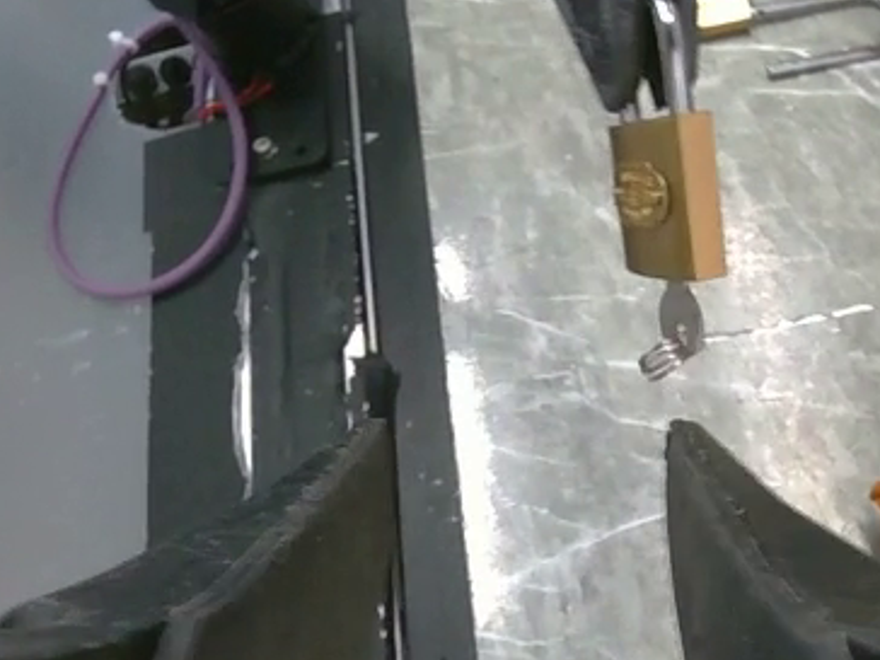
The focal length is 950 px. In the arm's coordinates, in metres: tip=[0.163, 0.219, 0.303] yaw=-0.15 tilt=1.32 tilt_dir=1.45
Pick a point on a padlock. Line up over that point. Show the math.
Padlock: pixel (666, 194)
Going straight down, the gripper lands at: (654, 658)
Offset right in the picture ≈ 0.023 m
Offset up in the picture ≈ 0.052 m
Picture right, in the arm's axes = (cos(yaw), sin(yaw)) = (cos(-0.15), sin(-0.15)) = (0.989, -0.149)
Picture up, in the arm's axes = (-sin(yaw), cos(yaw)) = (0.149, 0.989)
Move = offset right * picture right + offset up * picture up = 0.023 * (0.989, -0.149) + 0.052 * (0.149, 0.989) = (0.030, 0.048) m
New position = tip + move = (0.163, 0.219) + (0.030, 0.048) = (0.193, 0.267) m
Distance to move = sqrt(0.030^2 + 0.048^2) = 0.057 m
Lined up before the move (within 0.02 m)? 0.057 >= 0.02, so no
